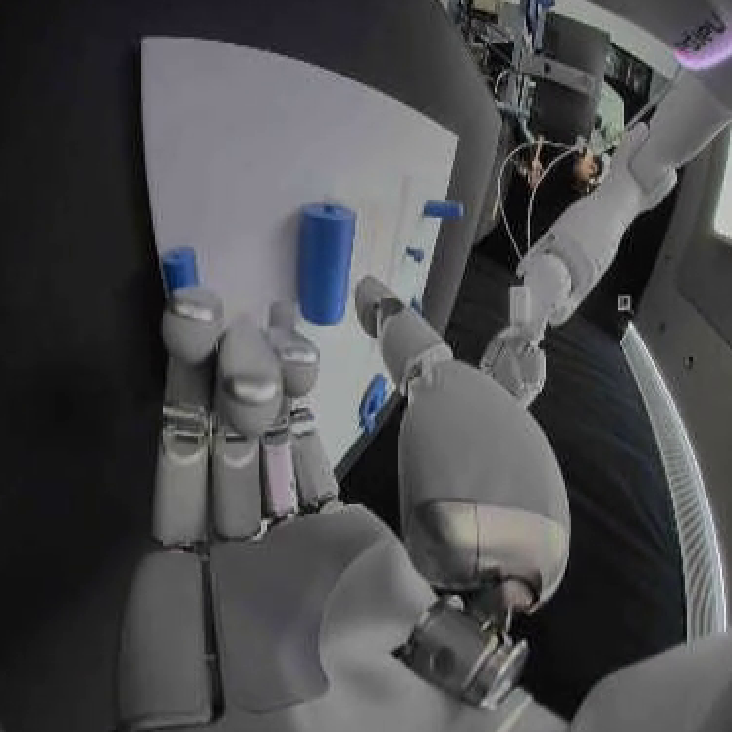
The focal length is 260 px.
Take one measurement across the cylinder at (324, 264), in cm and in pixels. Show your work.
Actual size ≈ 3.0 cm
Edges: (299, 262), (350, 266)
Size in the image = sqrt((350 - 299)^2 + (266 - 262)^2) = 51 px
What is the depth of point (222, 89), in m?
0.084
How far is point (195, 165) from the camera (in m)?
0.091
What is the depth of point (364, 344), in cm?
30.0
